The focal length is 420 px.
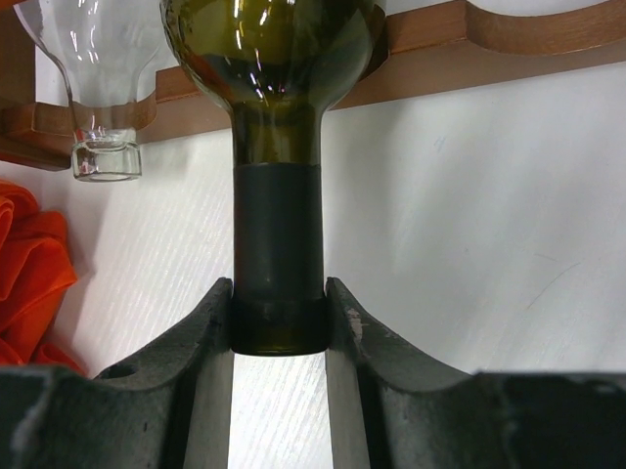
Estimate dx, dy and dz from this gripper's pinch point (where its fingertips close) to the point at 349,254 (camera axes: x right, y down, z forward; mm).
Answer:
(27, -10, 42)

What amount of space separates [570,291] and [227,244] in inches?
5.81

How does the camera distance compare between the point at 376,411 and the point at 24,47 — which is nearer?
the point at 376,411

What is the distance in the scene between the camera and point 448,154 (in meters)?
0.181

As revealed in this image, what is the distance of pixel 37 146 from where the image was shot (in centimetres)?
21.8

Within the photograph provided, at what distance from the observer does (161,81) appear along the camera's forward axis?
0.175m

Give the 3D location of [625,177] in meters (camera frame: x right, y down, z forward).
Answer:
(0.116, -0.021, 0.163)

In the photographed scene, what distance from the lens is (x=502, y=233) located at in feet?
0.569

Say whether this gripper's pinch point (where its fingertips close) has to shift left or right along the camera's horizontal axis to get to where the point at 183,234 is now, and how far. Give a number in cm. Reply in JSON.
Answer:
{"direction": "left", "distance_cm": 5.6}

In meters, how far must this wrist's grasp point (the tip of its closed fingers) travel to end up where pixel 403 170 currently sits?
0.078

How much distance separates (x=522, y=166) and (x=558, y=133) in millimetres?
18

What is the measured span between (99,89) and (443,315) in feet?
0.595

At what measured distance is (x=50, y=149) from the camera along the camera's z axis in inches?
8.79

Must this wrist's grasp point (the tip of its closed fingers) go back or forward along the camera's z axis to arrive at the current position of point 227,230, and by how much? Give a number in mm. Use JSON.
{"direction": "forward", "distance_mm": 59}

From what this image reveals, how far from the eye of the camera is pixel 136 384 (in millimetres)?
61

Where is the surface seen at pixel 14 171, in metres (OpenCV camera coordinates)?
(-0.187, -0.039, 0.251)

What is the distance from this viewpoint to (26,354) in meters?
0.217

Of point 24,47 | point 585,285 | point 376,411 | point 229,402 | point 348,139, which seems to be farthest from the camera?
point 24,47

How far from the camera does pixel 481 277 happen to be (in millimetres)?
175

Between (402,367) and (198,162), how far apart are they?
0.557 feet

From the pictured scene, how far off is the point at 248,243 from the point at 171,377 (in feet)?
0.198

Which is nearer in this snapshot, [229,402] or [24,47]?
[229,402]

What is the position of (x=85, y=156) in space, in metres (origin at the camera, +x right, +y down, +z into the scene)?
(-0.104, -0.035, 0.186)

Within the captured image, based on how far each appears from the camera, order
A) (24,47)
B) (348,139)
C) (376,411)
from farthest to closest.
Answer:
(24,47) > (348,139) > (376,411)

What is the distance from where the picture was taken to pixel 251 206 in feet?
0.402

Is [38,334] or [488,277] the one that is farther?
[38,334]

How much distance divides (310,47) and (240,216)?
51 mm
